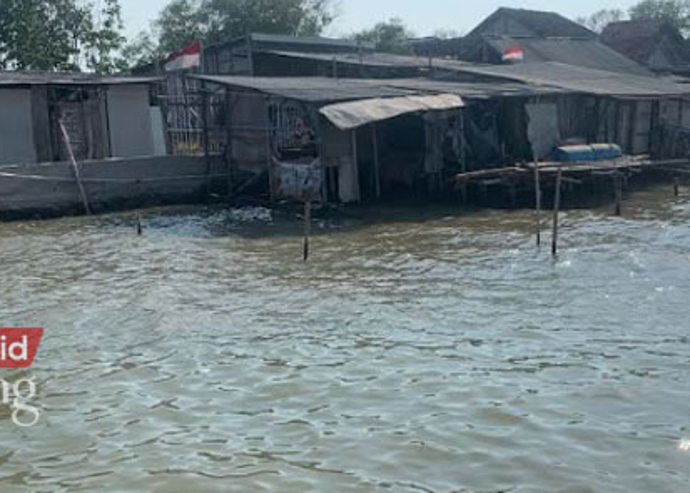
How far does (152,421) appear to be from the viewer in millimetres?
8245

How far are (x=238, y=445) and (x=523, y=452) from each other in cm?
235

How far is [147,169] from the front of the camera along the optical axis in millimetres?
24846

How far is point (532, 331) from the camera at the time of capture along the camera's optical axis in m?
11.2

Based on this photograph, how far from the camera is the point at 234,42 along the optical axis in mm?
34974

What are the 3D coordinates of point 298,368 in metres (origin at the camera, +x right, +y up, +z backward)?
(-0.50, -1.30, -9.81)

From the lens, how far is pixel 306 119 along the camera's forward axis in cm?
2427

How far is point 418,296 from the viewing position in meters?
13.4

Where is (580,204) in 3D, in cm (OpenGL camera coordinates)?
(631, 112, -2460)

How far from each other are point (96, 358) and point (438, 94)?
16.7 m

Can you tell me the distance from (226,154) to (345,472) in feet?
65.0

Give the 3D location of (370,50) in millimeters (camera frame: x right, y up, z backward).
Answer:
(1101, 8488, -40317)

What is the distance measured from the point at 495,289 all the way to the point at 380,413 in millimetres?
5813

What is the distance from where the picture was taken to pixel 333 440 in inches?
305

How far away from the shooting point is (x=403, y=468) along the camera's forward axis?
712 cm

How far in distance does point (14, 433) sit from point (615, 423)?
206 inches

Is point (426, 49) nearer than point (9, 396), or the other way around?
point (9, 396)

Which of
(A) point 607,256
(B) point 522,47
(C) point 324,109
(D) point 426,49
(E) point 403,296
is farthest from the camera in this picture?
(D) point 426,49

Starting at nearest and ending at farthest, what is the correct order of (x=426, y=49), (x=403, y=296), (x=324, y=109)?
(x=403, y=296) < (x=324, y=109) < (x=426, y=49)

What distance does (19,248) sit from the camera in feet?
60.8

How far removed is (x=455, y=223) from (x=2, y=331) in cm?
1223

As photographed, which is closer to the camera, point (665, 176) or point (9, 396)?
point (9, 396)

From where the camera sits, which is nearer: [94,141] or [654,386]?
[654,386]
